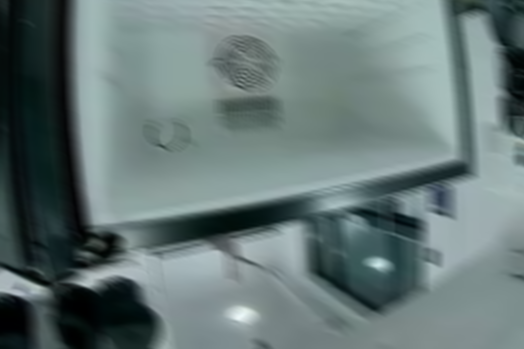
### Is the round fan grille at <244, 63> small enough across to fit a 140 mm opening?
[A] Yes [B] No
[A]

